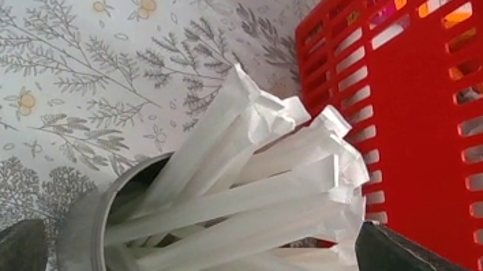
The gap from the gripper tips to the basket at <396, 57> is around 25.7 centimetres.
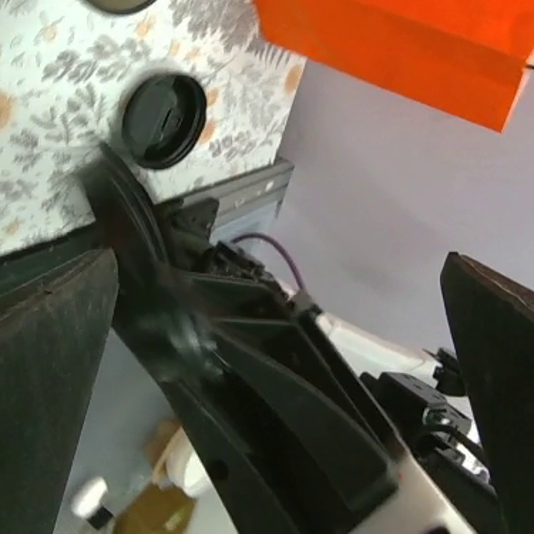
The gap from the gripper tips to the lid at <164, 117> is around 37.6 centimetres.
